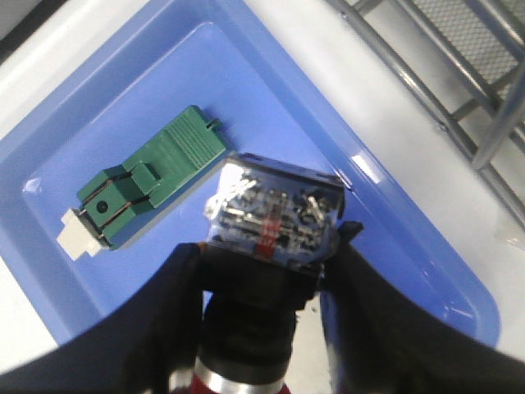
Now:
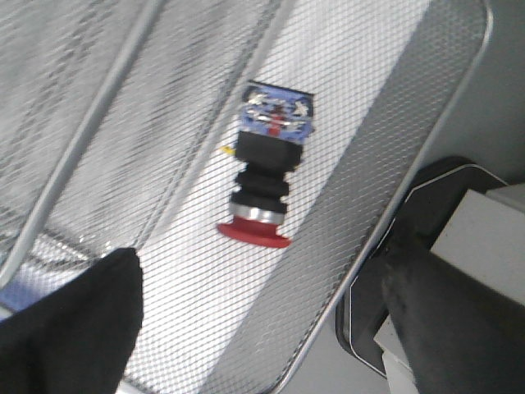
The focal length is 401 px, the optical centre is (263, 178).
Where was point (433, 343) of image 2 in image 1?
on the gripper
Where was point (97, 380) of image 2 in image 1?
on the gripper
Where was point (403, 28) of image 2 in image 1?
out of view
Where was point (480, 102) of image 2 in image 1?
out of view
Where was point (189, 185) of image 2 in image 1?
out of view
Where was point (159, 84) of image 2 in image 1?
out of view
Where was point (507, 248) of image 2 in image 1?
out of view
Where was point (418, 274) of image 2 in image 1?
on the gripper
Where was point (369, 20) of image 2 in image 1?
out of view
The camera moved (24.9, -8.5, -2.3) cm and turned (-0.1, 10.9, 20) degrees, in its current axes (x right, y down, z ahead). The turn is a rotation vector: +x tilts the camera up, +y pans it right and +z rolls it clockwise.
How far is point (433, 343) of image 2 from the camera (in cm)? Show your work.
Match in image 1: it moves with the camera, so can't triangulate
Depth by eye ≈ 9.2 cm
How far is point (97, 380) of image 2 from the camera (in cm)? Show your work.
Match in image 1: it moves with the camera, so can't triangulate
Depth by eye ≈ 8.8 cm
